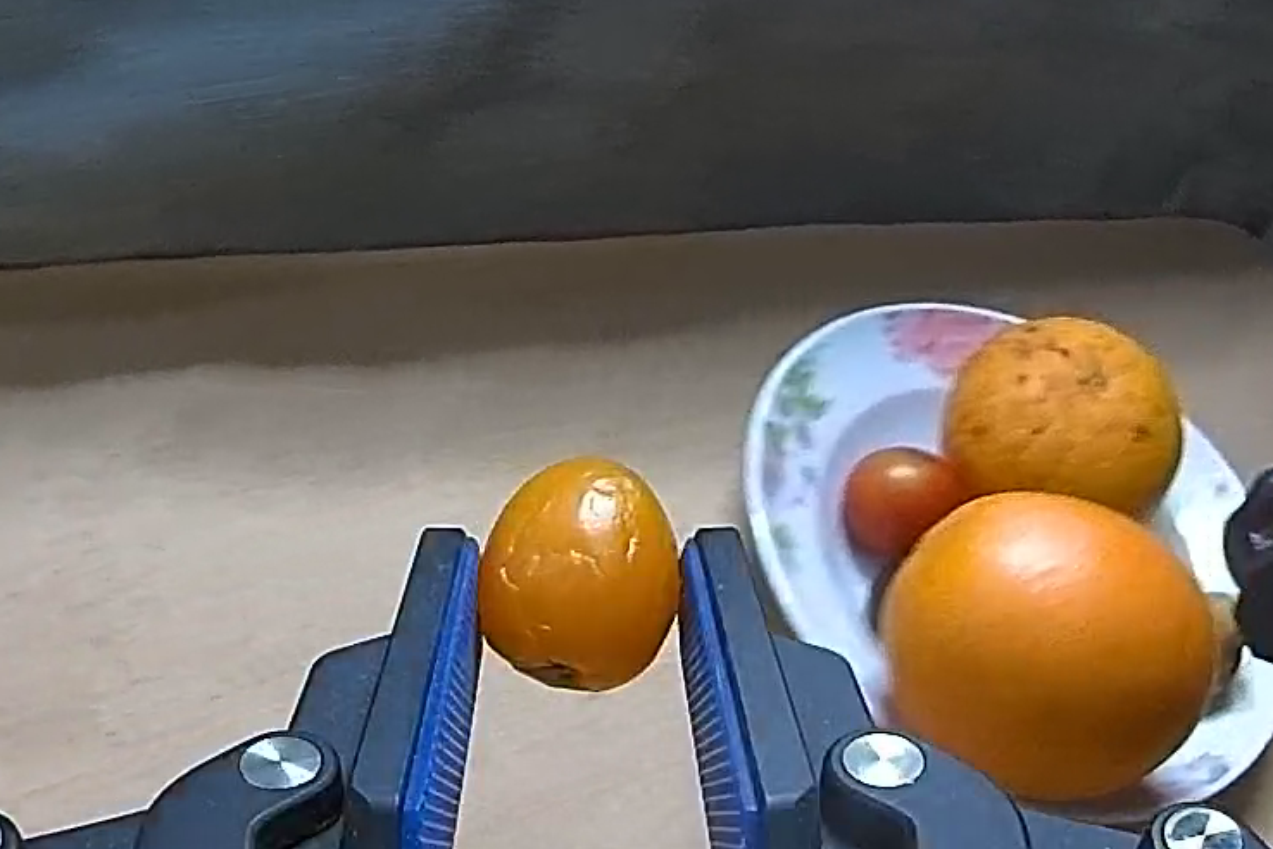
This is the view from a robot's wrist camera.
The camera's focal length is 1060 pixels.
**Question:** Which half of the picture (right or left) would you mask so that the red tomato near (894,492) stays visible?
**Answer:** left

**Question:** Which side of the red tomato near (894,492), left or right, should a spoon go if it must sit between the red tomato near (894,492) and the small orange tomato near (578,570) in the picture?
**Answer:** left

